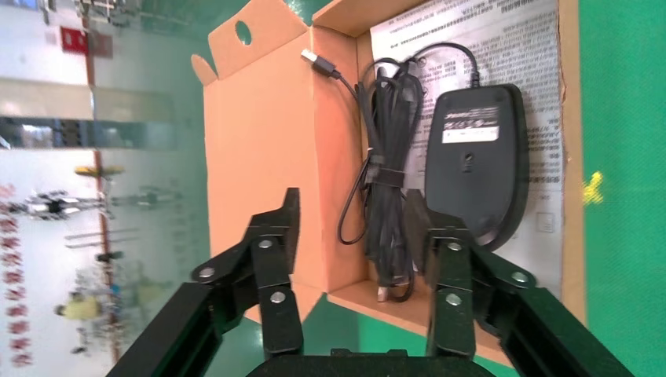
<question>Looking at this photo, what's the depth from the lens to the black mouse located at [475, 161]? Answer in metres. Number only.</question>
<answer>0.188</answer>
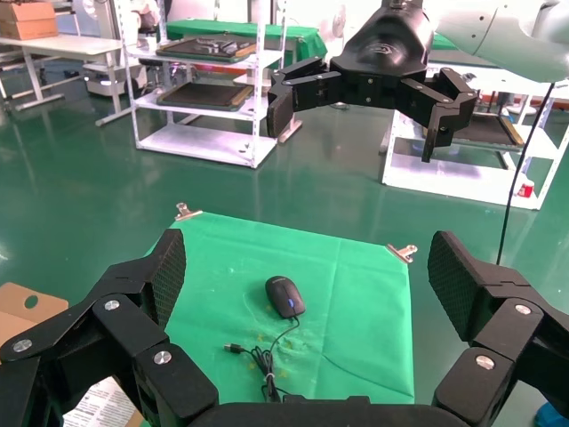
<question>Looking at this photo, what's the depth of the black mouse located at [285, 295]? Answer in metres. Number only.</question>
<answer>0.717</answer>
